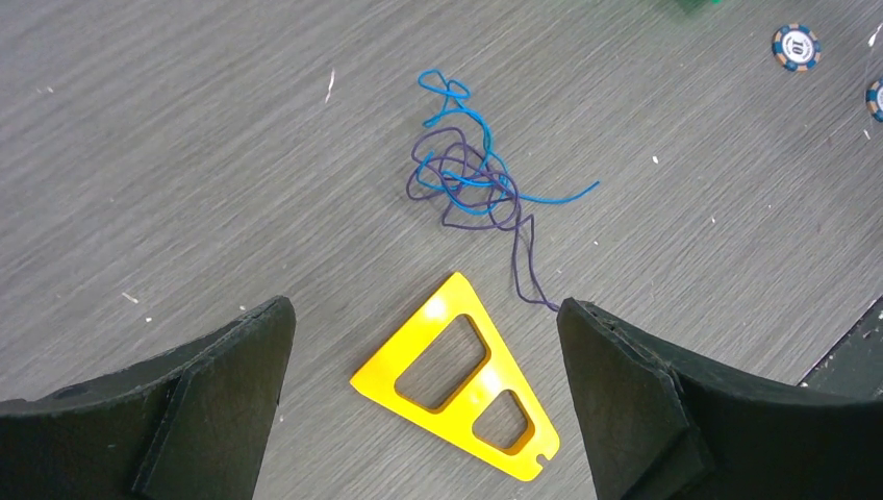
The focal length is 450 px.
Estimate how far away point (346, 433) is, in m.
0.281
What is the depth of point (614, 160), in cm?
32.8
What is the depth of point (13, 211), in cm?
27.4
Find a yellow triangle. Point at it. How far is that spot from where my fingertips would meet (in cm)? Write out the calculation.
Where the fingertips would meet: at (431, 306), depth ≈ 14.9 cm
Yellow triangle: at (498, 375), depth ≈ 28.1 cm
Forward = object depth − fingertip depth = 28.1 − 14.9 = 13.2 cm
Right of the fingertips ≈ 3.9 cm
Down from the fingertips ≈ 5.9 cm
Distance = √(forward² + right² + down²) = √(13.2² + 3.9² + 5.9²) = 15.0 cm
